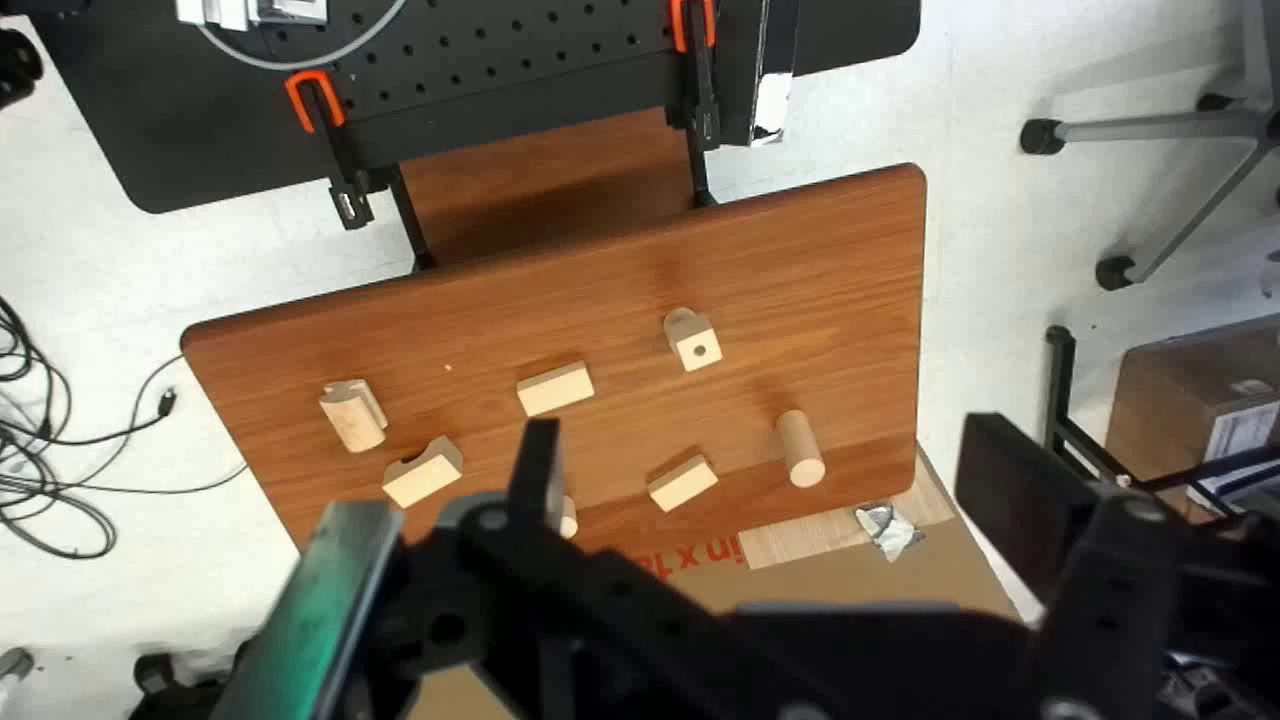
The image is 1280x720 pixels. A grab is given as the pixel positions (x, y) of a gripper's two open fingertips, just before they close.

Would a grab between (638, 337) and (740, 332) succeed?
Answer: Yes

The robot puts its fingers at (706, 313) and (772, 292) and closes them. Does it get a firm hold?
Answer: No

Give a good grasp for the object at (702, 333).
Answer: [[658, 345], [722, 321]]

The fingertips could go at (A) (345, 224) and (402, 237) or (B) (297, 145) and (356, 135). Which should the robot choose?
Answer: B

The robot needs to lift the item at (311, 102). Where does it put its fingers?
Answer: [[309, 157], [360, 145]]

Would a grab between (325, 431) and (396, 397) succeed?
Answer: Yes

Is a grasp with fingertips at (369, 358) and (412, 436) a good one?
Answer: No

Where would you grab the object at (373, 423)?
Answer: [[336, 369], [373, 451]]

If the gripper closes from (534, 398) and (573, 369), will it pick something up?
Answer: No

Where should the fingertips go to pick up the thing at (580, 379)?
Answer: [[535, 364], [557, 406]]

